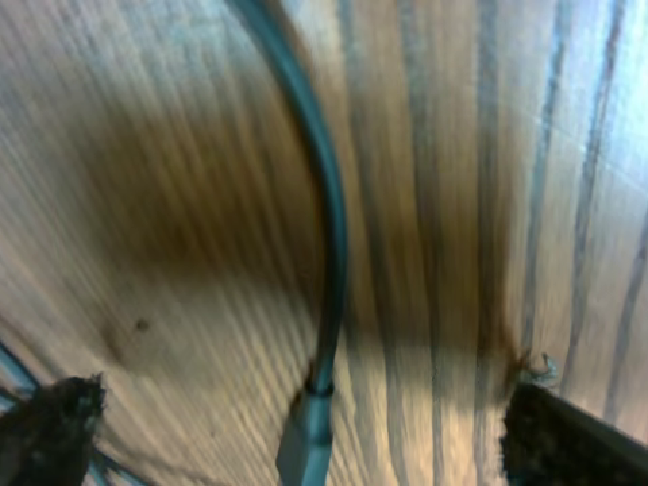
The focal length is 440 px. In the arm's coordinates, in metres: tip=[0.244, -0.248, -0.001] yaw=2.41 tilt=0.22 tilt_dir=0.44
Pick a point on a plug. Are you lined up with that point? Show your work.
Plug: pixel (305, 440)
Spot straight below the gripper: (307, 380)
Error right in the image ~ -0.001 m
Error up in the image ~ -0.020 m
Image right, in the arm's axes = (cos(yaw), sin(yaw)) = (cos(2.41), sin(2.41)) = (-0.744, 0.668)
Image up, in the arm's axes = (-sin(yaw), cos(yaw)) = (-0.668, -0.744)
Move = error right * image right + error up * image up = -0.001 * (-0.744, 0.668) + (-0.020) * (-0.668, -0.744) = (0.014, 0.014) m
Goal = tip + move = (0.244, -0.248) + (0.014, 0.014) = (0.258, -0.234) m
Distance to move = sqrt(0.014**2 + 0.014**2) = 0.01980 m
Lined up (within 0.02 m)? 0.01980 < 0.02, so yes
